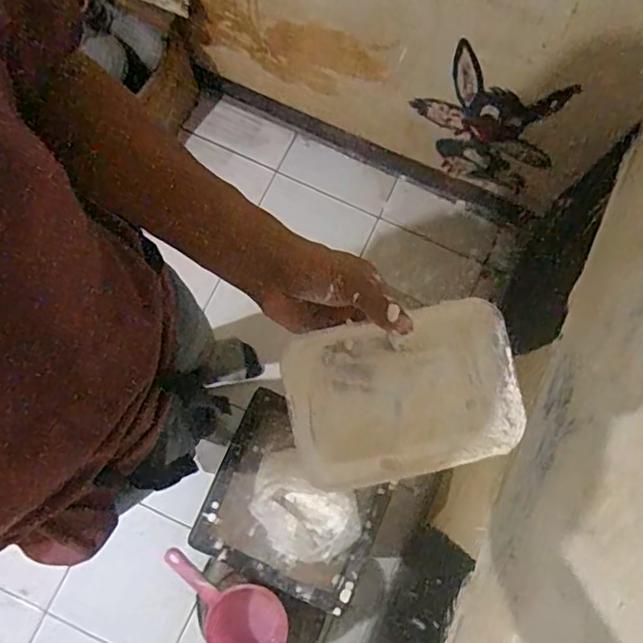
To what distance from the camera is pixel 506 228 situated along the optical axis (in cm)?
141.2

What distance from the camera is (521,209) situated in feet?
4.53

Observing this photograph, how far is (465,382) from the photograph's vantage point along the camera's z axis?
1.528 feet

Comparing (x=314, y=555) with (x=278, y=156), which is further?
(x=278, y=156)

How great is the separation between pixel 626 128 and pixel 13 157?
3.384ft

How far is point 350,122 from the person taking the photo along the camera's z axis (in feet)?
4.41

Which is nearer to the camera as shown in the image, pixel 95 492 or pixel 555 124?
pixel 95 492

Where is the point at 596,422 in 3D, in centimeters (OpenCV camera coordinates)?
(34.5, 12.6, 71.0)

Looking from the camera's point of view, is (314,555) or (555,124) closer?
(314,555)

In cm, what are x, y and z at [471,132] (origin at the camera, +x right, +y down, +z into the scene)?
(32.3, -40.6, 121.8)

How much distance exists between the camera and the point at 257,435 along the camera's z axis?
0.99 meters

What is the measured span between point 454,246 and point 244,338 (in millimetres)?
594

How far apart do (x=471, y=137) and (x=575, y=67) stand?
30.3 cm

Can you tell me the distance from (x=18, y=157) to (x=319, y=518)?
28.99 inches

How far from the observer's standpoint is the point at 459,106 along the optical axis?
1.15 metres

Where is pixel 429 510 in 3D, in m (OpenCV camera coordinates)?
(0.247, 0.431, 1.294)

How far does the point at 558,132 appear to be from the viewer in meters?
1.11

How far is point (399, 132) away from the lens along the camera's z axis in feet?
4.30

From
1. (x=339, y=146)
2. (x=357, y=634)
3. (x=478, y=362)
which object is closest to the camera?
(x=478, y=362)

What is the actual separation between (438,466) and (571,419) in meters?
0.43

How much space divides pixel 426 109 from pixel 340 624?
3.758 feet

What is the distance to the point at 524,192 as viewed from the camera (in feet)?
4.39

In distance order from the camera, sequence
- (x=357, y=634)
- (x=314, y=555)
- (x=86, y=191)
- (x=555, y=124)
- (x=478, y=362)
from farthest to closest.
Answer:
(x=357, y=634) → (x=555, y=124) → (x=314, y=555) → (x=478, y=362) → (x=86, y=191)
